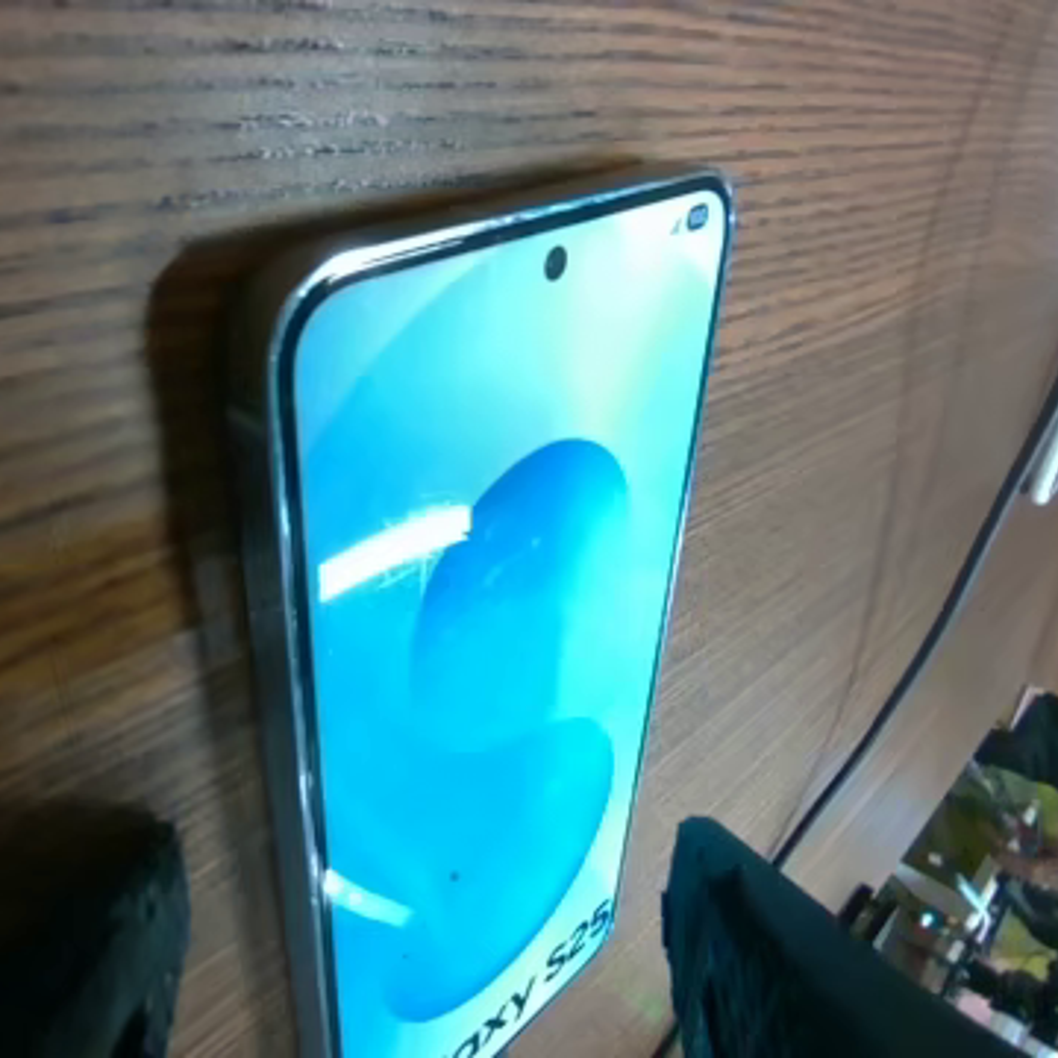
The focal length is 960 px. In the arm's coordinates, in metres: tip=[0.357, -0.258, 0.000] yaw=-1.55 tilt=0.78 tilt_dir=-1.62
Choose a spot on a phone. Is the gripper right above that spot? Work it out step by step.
Phone: pixel (474, 348)
Where the gripper would land: (361, 821)
Offset right in the image ≈ 0.015 m
Offset up in the image ≈ 0.049 m
Image right, in the arm's axes = (cos(yaw), sin(yaw)) = (cos(-1.55), sin(-1.55)) = (0.021, -1.000)
Image up, in the arm's axes = (-sin(yaw), cos(yaw)) = (1.000, 0.021)
Move = offset right × image right + offset up × image up = 0.015 × (0.021, -1.000) + 0.049 × (1.000, 0.021) = (0.049, -0.014) m
New position = tip + move = (0.357, -0.258) + (0.049, -0.014) = (0.406, -0.272) m
Length of the move = √(0.049² + (-0.014)²) = 0.051 m
Lined up (within 0.02 m)? 0.051 ≥ 0.02, so no
